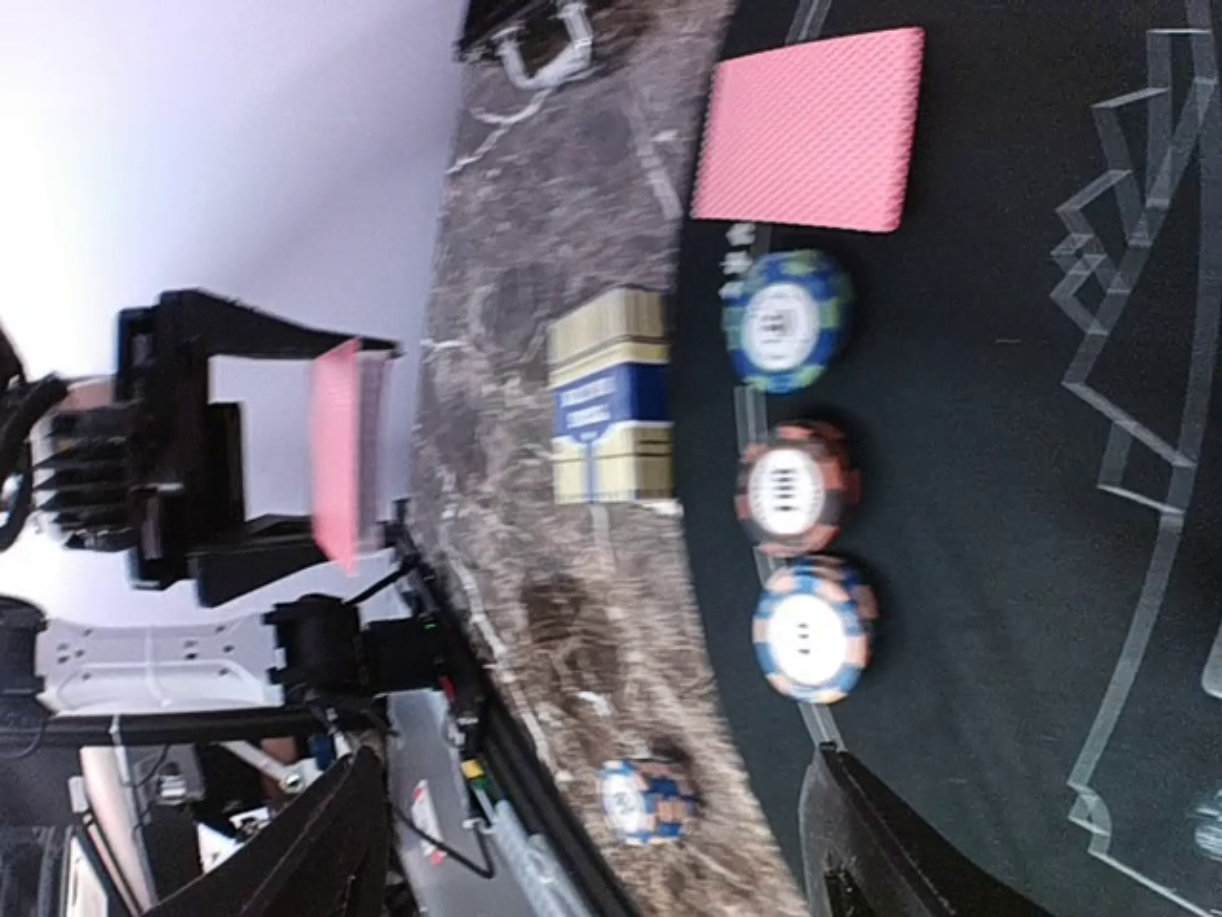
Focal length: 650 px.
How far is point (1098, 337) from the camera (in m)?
0.117
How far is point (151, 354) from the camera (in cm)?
18.6
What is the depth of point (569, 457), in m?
0.303
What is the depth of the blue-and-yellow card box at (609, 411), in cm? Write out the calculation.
Real span ~ 8.8 cm
Endpoints: (604, 294), (614, 502)
Apparent span = sqrt((614 - 604)**2 + (502 - 294)**2) = 208 px
Distance = focal length * real span / apparent span = 650 * 8.8 / 208 = 27.5 cm
